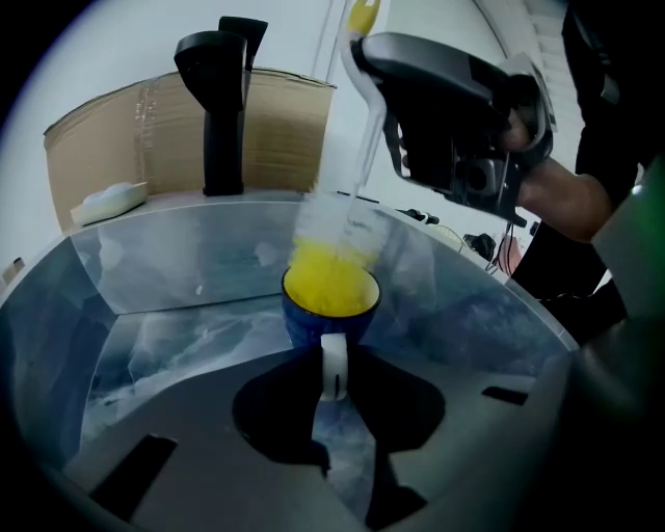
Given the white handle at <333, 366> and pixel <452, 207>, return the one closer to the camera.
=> The white handle at <333, 366>
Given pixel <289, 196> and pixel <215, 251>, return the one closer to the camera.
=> Pixel <215, 251>
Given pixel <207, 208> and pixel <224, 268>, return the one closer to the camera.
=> Pixel <207, 208>
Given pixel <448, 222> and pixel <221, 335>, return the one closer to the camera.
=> Pixel <221, 335>
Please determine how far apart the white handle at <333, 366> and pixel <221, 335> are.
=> 139 mm
